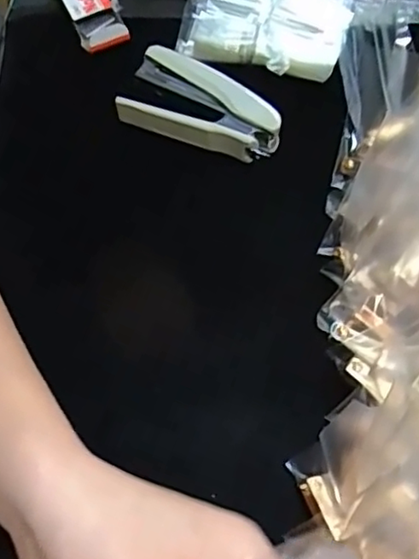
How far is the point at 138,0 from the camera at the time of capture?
44.3 centimetres

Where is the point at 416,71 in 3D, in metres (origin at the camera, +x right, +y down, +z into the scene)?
(0.118, -0.119, 0.365)

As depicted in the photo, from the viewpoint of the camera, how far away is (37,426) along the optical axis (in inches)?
9.47

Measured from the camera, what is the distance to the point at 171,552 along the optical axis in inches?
8.44

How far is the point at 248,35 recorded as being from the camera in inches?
15.44

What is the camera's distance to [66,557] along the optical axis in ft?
0.692

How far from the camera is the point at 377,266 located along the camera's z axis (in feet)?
1.058

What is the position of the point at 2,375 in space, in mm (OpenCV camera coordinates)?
(-87, 41, 252)

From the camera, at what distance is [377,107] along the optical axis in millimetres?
375

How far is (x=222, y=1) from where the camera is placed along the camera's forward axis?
41.2 cm

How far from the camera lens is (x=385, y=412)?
28.2cm

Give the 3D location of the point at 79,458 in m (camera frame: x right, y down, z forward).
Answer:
(-0.051, 0.070, 0.237)
